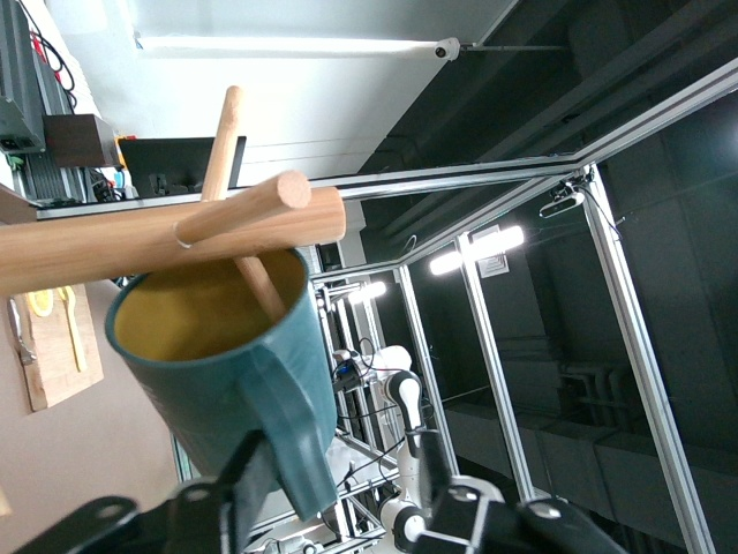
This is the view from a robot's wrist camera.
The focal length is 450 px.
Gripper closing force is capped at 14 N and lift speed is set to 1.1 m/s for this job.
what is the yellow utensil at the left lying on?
It's lying on a wooden board.

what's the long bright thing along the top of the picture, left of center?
a tube light

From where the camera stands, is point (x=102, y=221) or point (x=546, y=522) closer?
Point (x=546, y=522).

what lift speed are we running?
Lift speed is set to 1.1 m/s.

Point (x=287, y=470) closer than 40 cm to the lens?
Yes.

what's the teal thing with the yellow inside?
It's a mug with a handle.

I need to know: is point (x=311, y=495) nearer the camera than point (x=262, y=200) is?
No.

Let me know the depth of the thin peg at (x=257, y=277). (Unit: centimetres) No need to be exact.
19 cm.

